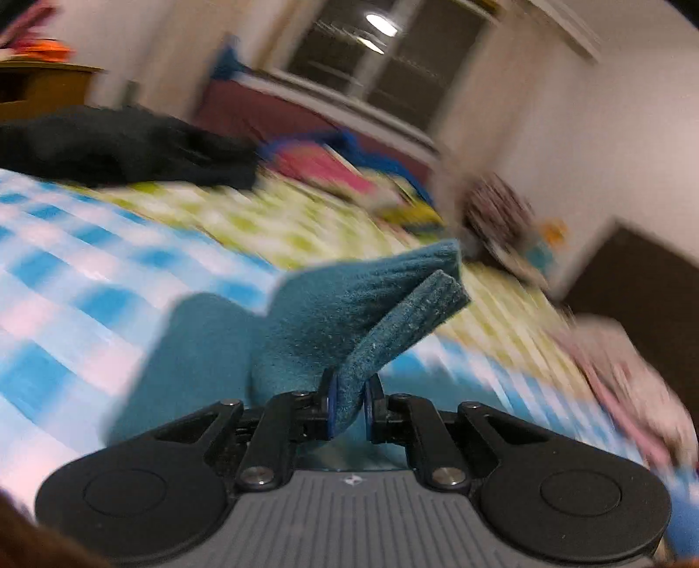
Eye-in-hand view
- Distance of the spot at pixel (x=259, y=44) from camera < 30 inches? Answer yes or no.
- No
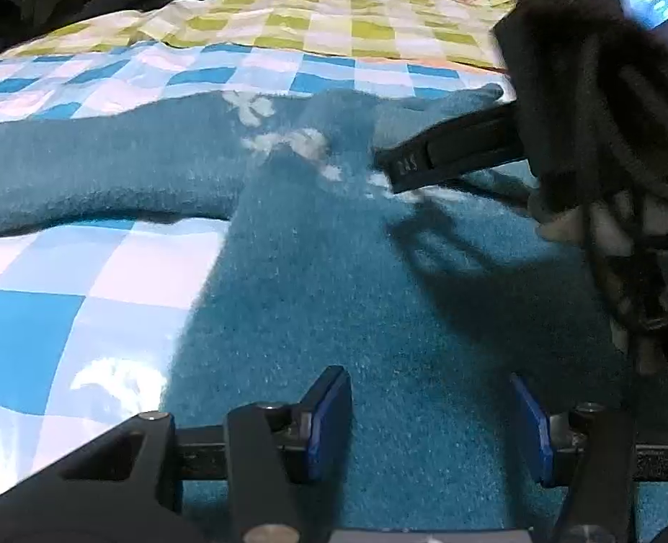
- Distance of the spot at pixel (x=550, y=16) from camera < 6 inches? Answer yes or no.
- Yes
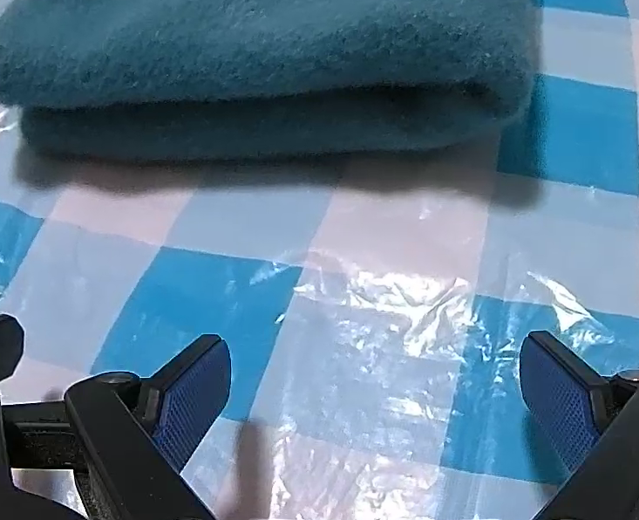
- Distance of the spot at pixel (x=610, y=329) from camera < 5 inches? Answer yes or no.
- No
